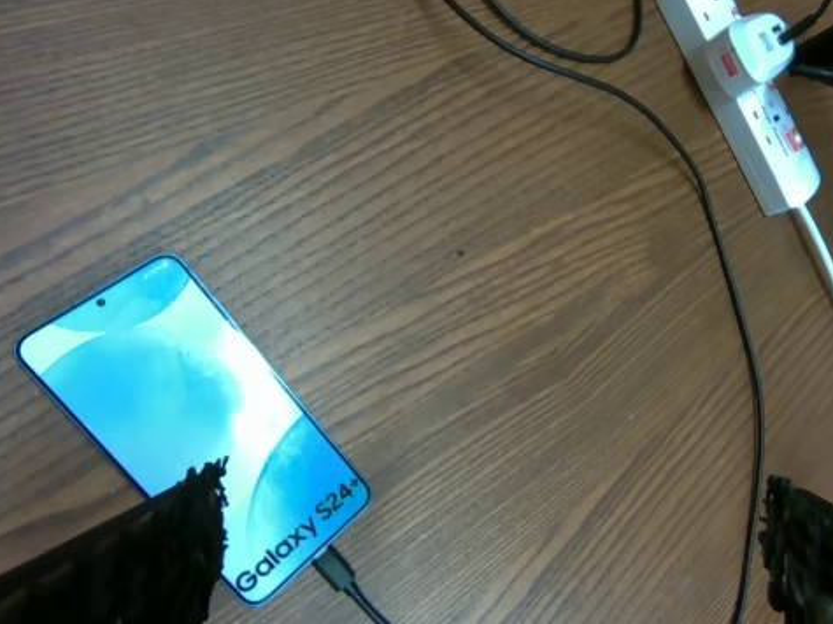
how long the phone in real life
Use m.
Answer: In the real world, the longest dimension of the phone is about 0.156 metres.
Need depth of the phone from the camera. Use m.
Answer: The picture puts the phone at a depth of 0.254 metres.
